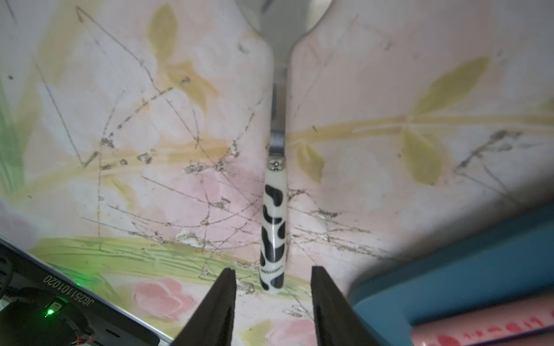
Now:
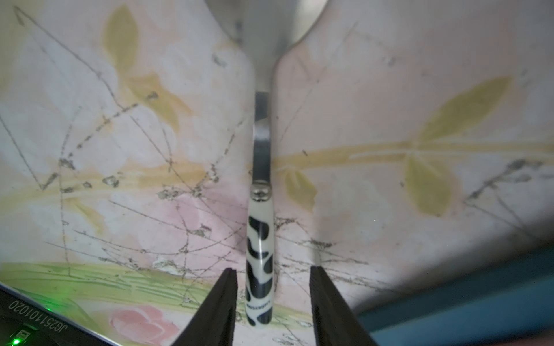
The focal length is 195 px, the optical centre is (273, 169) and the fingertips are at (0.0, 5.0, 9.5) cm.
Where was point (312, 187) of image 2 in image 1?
[320, 159]
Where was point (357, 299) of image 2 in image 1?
[361, 267]
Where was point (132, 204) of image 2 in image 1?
[162, 179]
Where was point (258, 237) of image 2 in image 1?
[273, 204]
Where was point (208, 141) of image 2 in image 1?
[231, 119]
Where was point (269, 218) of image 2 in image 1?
[282, 187]
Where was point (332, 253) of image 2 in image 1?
[338, 222]
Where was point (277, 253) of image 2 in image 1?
[289, 223]
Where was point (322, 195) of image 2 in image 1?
[329, 167]
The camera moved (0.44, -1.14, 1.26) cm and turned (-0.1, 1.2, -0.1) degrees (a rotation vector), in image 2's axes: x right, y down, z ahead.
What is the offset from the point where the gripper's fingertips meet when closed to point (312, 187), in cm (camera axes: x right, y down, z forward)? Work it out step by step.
Match in image 1: (320, 159)
Lens distortion: small, but non-square pixels can throw off triangulation
Depth by eye ≈ 8.1 cm
Right of the camera = (x − centre x) × depth ÷ focal length = (312 − 273) × 8.1 ÷ 195 = 1.6 cm
Down from the camera = (y − centre y) × depth ÷ focal length = (187 − 169) × 8.1 ÷ 195 = 0.7 cm
From the fingertips = (right, down, depth) − fingertips = (1.6, 0.7, 8.1) − (0.0, 5.0, 9.5) = (1.6, -4.3, -1.4) cm
Between the fingers? no
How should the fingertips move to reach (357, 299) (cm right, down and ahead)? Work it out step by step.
Match in image 1: (361, 267)
Lens distortion: small
Without the rotation = (361, 267) rotated by (0.1, -1.2, 0.1) degrees = (356, 266)
Shift in y = 266 − 299 = -33 px
Pixels from centre = 266 − 169 = 97 px
Depth = (focal length × move down − pixels from centre × move ahead) ÷ shift = (195 × (-1.14) − 97 × 1.26) ÷ (-33) = (-222.3 − 122.22) ÷ (-33) = -344.52 ÷ (-33) = 10.4 cm
Right of the camera ≈ 4.5 cm
Down from the camera ≈ 6.5 cm
From the fingertips = (right, down, depth) − fingertips = (4.5, 6.5, 10.4) − (0.0, 5.0, 9.5) = (4.5, 1.5, 0.9) cm
Between the fingers? maybe
